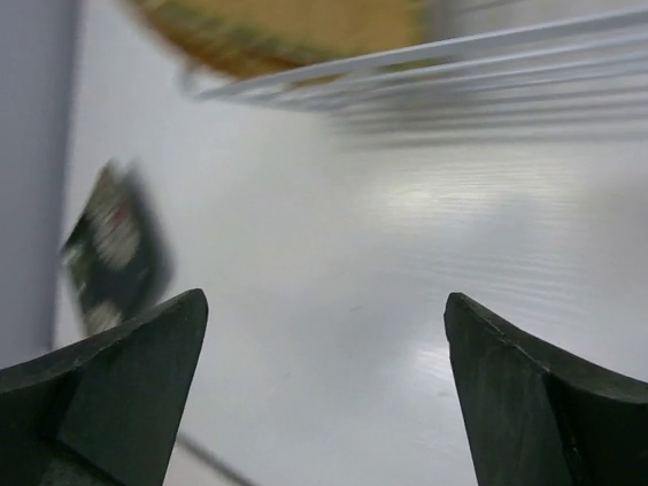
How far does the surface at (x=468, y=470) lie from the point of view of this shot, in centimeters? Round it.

about 27 cm

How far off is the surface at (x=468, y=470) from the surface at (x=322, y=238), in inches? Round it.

about 8 in

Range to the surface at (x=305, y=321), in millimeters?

about 375 mm

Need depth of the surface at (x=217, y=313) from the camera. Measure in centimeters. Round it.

about 46 cm

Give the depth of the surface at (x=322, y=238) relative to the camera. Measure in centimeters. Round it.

about 37 cm

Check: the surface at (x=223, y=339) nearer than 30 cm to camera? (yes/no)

no

